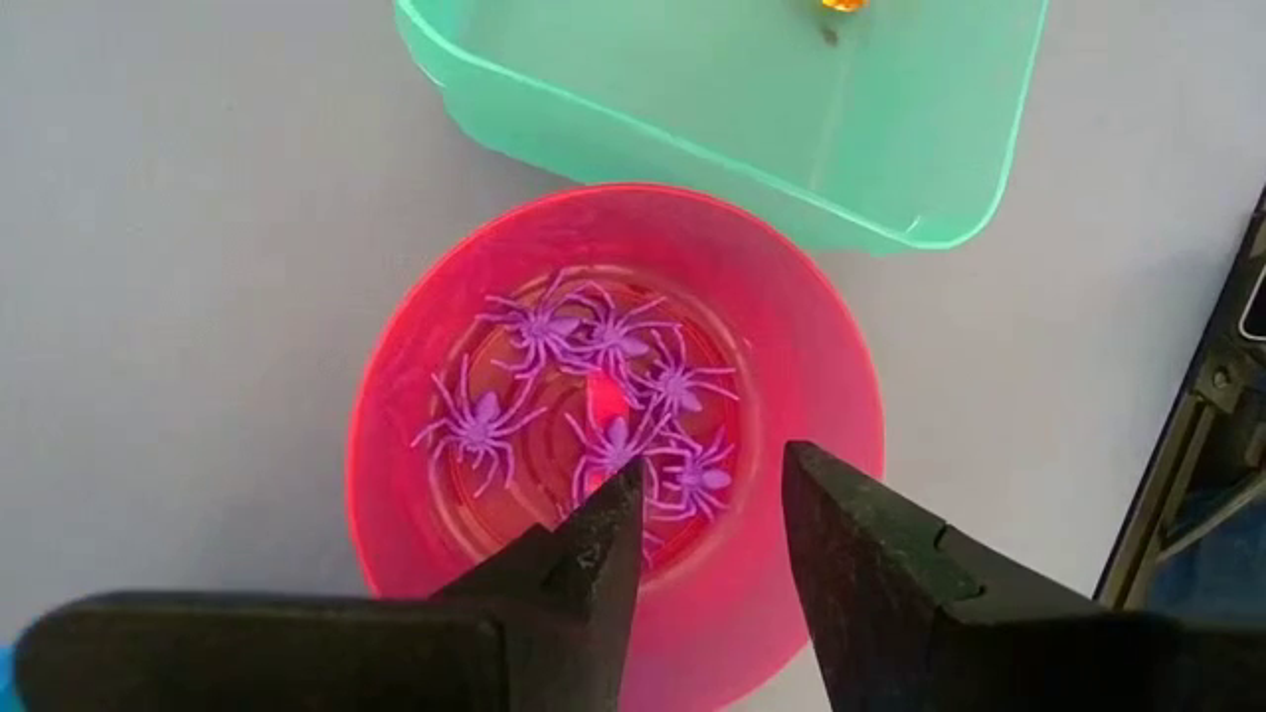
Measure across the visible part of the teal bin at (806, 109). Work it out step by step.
True size ≈ 12.6 cm
Opposite edges: (461, 126), (1017, 126)
Apparent size = 1017 - 461 = 556 px
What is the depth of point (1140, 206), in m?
0.242
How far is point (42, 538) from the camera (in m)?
0.144
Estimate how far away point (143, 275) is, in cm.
14.7
